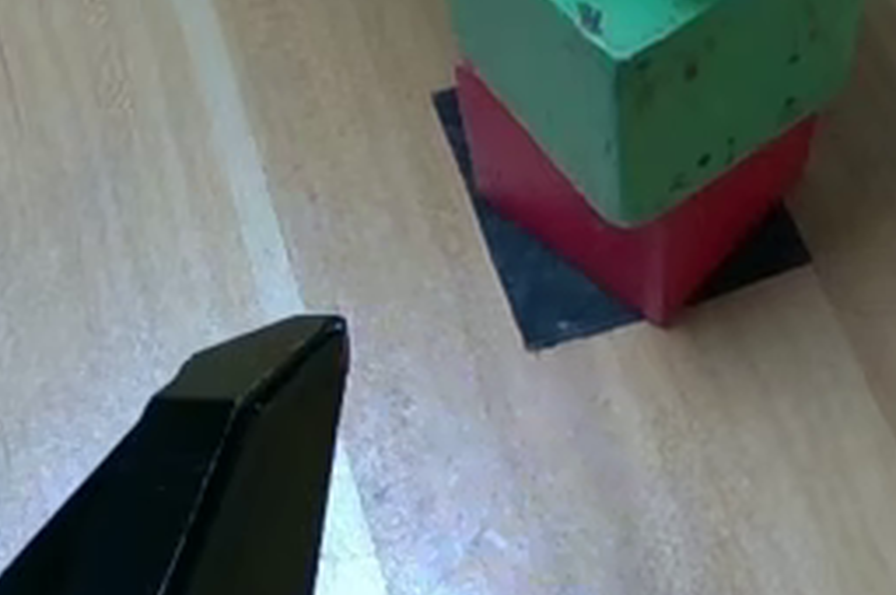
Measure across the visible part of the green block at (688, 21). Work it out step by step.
True size ~ 5.4 cm
Endpoints: (451, 2), (856, 36)
Apparent size = sqrt((856 - 451)**2 + (36 - 2)**2) = 406 px
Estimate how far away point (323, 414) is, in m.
0.12
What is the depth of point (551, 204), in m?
0.21
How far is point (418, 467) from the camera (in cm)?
21.1
